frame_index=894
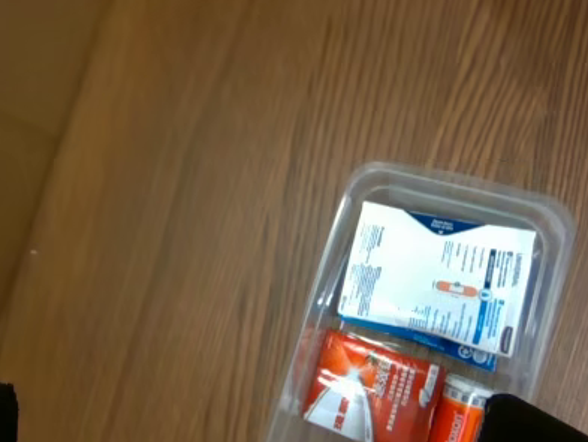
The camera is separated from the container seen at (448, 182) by 0.404 m.
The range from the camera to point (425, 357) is 0.367 m.
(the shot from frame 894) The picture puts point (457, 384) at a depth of 0.338 m.
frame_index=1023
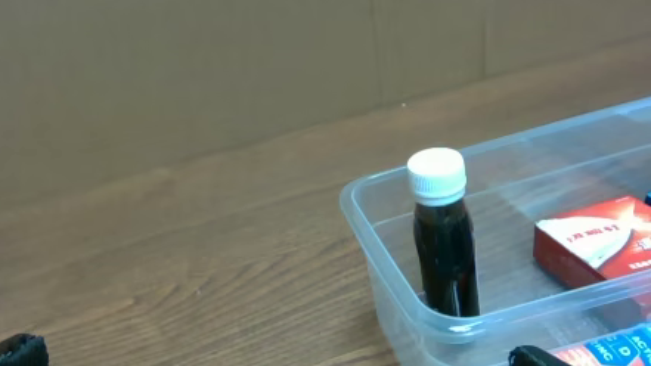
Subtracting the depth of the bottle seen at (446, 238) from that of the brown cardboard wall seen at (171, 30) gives 0.264 m.
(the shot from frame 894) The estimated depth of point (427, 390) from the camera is 0.343 m.
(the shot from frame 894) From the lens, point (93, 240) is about 0.474 m away.
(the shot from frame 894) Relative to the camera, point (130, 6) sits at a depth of 0.520 m.
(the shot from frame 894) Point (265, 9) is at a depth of 0.478 m.
